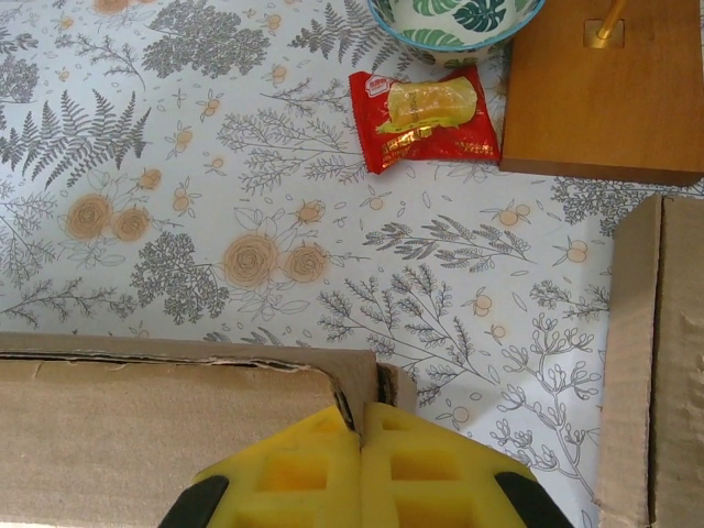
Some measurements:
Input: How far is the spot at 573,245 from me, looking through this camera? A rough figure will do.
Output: 0.27 metres from the camera.
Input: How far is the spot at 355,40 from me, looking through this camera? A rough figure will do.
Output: 0.35 metres from the camera.
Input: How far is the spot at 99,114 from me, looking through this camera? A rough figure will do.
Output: 0.37 metres from the camera.
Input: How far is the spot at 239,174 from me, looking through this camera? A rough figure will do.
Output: 0.33 metres from the camera.
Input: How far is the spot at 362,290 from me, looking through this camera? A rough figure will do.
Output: 0.29 metres from the camera.
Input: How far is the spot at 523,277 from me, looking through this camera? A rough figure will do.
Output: 0.27 metres from the camera.
